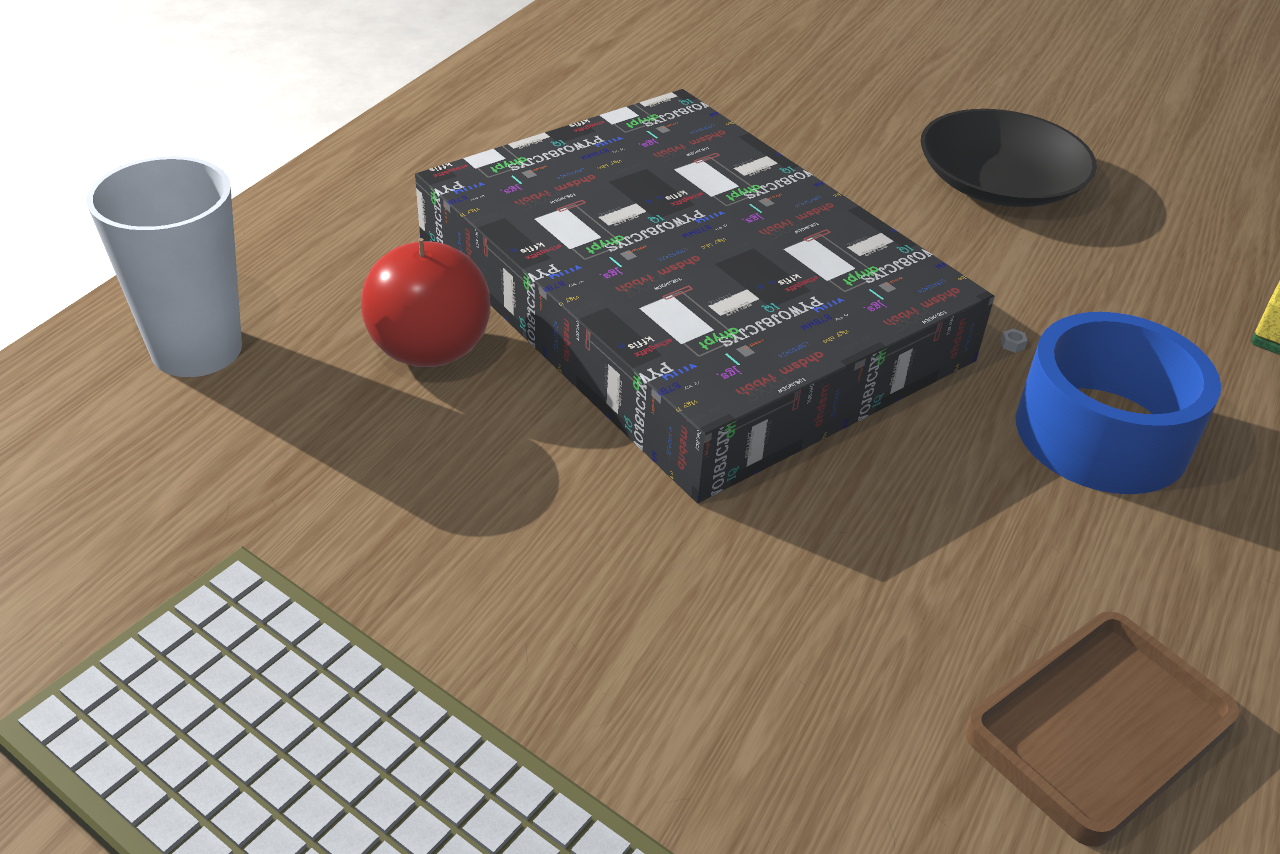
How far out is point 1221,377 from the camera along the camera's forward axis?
74.0 centimetres

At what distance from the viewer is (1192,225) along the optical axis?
2.823ft

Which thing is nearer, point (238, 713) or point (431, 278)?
point (238, 713)

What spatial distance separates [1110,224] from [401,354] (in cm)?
48.4

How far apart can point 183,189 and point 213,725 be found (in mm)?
306

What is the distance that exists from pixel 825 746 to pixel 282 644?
0.23 m

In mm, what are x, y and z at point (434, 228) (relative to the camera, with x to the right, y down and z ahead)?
(-125, -121, 783)

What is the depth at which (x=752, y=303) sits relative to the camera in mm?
692

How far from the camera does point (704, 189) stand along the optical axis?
77.6 centimetres

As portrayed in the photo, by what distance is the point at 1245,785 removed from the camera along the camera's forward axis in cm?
53.7

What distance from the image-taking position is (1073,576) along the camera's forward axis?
2.035 feet

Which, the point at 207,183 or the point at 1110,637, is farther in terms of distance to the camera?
the point at 207,183

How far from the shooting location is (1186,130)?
37.74 inches

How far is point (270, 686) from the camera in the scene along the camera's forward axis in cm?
53.5

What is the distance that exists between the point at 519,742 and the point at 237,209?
1.463 feet

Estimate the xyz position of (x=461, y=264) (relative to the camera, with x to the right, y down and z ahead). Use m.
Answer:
(-0.096, -0.087, 0.687)

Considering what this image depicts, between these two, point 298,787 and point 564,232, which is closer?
point 298,787
